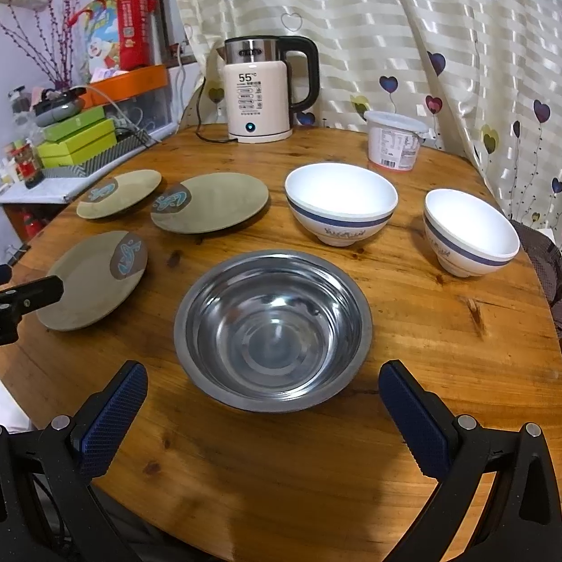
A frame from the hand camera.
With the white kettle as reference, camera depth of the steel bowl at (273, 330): closer.
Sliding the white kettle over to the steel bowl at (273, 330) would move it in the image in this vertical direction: down.
